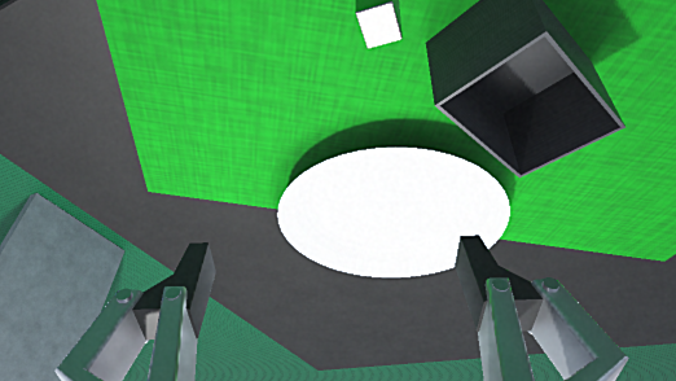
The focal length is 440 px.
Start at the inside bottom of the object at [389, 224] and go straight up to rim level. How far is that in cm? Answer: 2.6
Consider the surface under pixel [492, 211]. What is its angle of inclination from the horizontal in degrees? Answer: 38
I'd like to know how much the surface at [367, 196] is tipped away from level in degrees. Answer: 0
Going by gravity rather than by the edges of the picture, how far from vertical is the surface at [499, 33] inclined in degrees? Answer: 0
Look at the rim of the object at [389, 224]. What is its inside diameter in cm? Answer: 23.4
